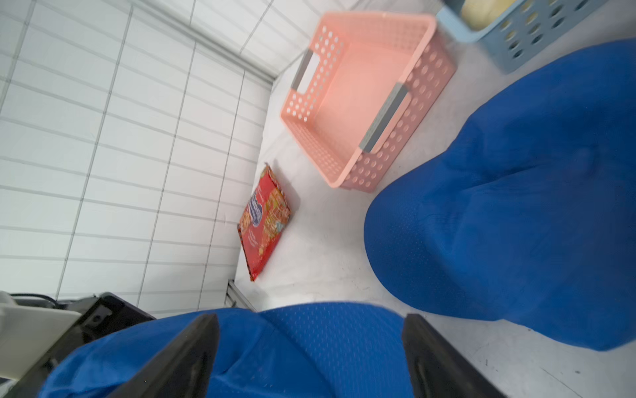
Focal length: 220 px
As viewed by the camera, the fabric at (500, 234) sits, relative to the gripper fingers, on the right.
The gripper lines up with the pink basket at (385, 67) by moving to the right.
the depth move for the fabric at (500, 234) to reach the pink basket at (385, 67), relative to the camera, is farther
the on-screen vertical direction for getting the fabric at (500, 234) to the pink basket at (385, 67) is up
